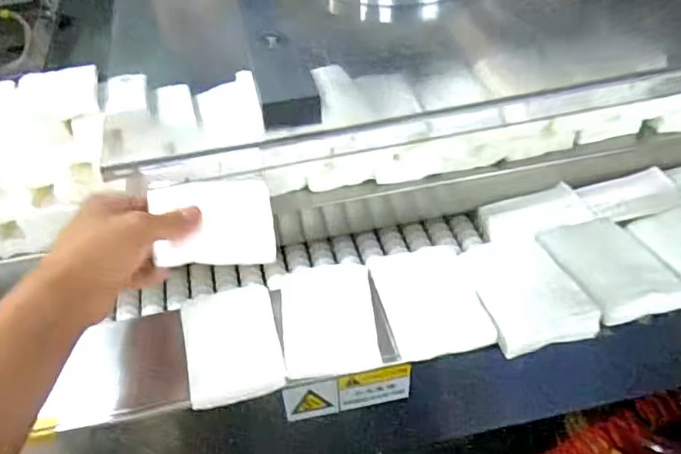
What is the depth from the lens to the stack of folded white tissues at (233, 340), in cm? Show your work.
Edge pixels: (219, 292), (241, 402)
Actual size parallel to the image plane ≈ 8.9 cm
Size in the image = √((241 − 219)² + (402 − 292)²) = 112 px
Focal length ≈ 560 px
Distance = focal length × actual size ÷ size in the image = 560 × 8.9 ÷ 112 = 44.5 cm
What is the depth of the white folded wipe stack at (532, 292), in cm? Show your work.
Edge pixels: (500, 242), (535, 351)
Actual size parallel to the image plane ≈ 9.1 cm
Size in the image = √((535 − 500)² + (351 − 242)²) = 114 px
Distance = focal length × actual size ÷ size in the image = 560 × 9.1 ÷ 114 = 44.7 cm
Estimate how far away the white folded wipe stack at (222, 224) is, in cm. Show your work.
Edge pixels: (149, 212), (272, 212)
Actual size parallel to the image plane ≈ 10.6 cm
Size in the image = 272 − 149 = 123 px
Distance = focal length × actual size ÷ size in the image = 560 × 10.6 ÷ 123 = 48.3 cm
